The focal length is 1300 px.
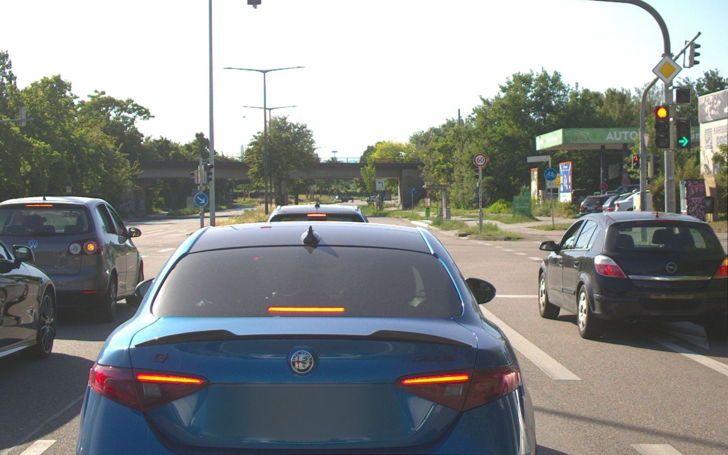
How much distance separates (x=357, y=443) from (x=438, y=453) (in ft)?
0.96

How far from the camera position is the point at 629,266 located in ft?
46.4

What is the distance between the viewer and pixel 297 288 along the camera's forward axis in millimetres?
4573

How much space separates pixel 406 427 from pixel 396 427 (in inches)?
1.4

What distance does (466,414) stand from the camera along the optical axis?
14.9ft

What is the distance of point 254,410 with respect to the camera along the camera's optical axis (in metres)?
4.44

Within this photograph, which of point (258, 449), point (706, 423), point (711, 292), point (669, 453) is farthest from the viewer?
point (711, 292)

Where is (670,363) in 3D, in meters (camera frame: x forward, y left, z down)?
(12.64, -3.01, 1.36)

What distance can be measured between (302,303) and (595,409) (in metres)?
5.39

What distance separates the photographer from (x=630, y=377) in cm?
1155

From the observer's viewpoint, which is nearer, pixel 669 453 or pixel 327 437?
pixel 327 437

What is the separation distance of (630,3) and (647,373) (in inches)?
557

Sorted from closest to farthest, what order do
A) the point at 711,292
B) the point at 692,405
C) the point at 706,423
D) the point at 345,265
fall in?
the point at 345,265 → the point at 706,423 → the point at 692,405 → the point at 711,292

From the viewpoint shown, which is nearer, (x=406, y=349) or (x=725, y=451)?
(x=406, y=349)

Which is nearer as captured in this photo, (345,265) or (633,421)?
(345,265)

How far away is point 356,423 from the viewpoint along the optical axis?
181 inches

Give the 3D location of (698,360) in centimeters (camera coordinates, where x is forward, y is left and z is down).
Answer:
(1303, -338, 137)

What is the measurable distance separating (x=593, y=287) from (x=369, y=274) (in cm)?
1010

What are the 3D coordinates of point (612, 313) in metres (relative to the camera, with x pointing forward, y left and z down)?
(14.14, -2.73, 0.98)

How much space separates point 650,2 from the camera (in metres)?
24.7

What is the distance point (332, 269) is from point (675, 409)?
5.45 m

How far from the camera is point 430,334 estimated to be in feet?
16.0

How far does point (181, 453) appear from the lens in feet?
15.1
